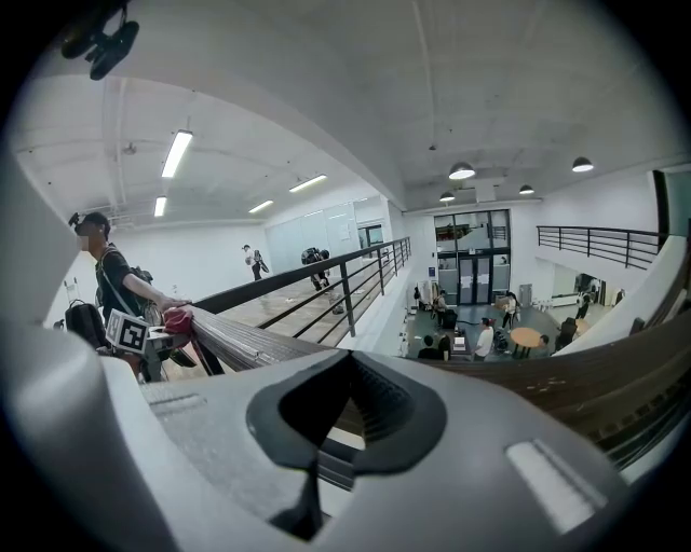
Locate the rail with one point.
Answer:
[259,348]

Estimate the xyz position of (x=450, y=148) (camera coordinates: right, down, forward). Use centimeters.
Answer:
(276.2, -345.6, 345.1)

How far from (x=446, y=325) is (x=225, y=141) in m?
7.423

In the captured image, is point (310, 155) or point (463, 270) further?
point (463, 270)

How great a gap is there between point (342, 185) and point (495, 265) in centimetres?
728.2

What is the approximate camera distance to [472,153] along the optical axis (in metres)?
3.551

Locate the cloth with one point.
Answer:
(179,319)

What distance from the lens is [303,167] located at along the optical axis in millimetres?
4203

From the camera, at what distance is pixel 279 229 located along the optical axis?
238.59 inches

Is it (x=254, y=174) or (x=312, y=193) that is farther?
(x=312, y=193)

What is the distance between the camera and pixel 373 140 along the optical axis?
2.393 metres

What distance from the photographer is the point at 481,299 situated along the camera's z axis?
6.494 metres

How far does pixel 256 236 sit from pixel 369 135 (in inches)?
231.67

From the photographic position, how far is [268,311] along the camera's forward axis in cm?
317.9

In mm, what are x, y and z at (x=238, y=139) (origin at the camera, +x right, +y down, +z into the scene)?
(-2285, -2686, 2342)

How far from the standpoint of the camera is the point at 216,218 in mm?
4664

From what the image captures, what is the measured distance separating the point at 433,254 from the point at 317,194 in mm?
5397

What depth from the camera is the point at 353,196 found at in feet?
15.550

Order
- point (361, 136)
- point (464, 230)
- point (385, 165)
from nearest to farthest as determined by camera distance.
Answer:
point (361, 136) → point (385, 165) → point (464, 230)
